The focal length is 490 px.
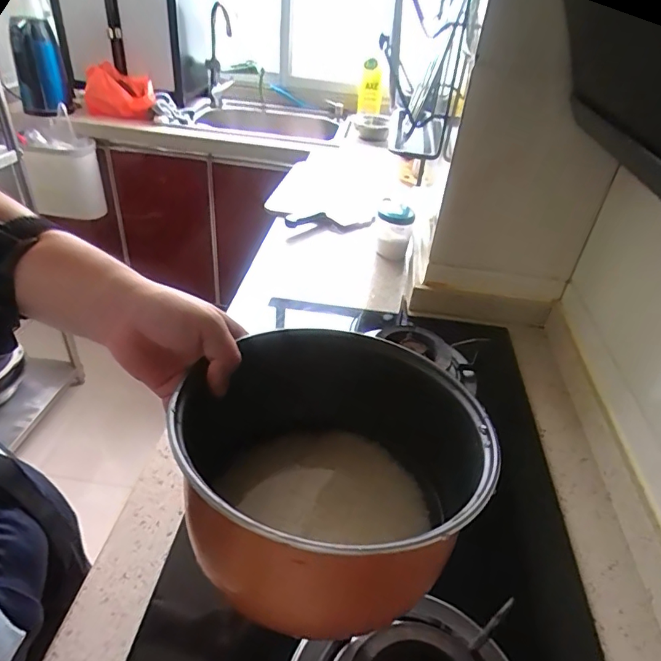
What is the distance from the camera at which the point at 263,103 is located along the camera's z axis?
1.88 meters

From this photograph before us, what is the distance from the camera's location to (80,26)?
5.466ft

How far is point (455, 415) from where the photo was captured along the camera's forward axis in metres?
0.37

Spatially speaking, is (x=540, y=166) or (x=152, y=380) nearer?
(x=152, y=380)

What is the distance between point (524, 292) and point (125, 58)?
160.1 cm

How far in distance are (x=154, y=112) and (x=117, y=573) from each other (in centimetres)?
155.6

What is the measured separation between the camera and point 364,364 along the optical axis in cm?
39.3

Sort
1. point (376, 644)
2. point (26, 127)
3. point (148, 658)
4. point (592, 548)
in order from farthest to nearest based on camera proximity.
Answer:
1. point (26, 127)
2. point (148, 658)
3. point (592, 548)
4. point (376, 644)

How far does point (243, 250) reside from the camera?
1.77 meters

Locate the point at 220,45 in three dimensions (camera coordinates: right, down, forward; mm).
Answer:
(-408, -1060, 1826)

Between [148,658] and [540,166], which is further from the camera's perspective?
[540,166]

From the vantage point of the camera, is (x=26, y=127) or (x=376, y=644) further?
(x=26, y=127)

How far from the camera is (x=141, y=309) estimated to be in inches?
12.55

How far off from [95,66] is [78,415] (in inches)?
47.18

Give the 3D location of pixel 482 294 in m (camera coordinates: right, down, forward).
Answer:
(0.264, -0.062, 0.853)

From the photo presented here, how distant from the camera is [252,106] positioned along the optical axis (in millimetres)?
1902

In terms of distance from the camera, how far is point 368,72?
1.72 metres

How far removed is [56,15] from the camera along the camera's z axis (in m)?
1.67

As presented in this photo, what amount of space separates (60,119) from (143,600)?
1.62m

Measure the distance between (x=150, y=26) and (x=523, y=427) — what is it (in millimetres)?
1740

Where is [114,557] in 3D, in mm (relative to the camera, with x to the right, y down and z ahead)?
(-211, 223, 481)

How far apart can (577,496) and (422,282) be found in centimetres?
41.0

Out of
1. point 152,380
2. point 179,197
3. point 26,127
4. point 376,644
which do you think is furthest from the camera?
point 179,197
